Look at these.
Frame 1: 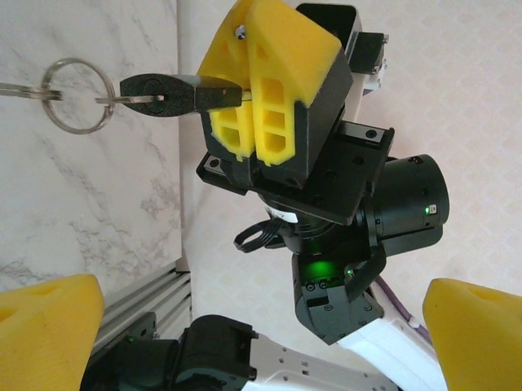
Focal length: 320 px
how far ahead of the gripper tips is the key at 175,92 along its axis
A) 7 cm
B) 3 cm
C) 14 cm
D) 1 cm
B
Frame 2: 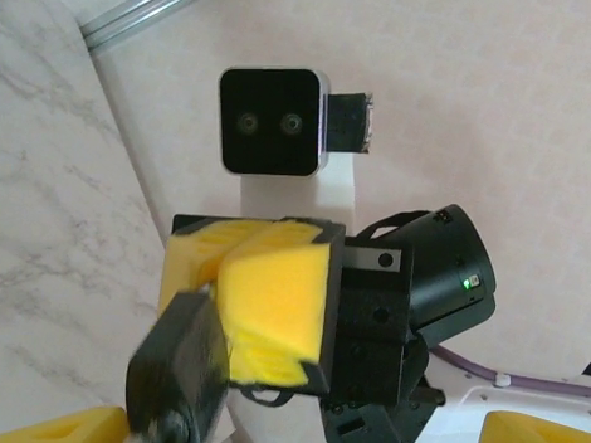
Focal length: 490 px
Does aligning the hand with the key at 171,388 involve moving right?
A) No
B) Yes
A
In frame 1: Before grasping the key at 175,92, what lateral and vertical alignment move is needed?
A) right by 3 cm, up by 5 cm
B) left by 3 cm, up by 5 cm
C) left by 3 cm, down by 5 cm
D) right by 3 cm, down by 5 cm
B
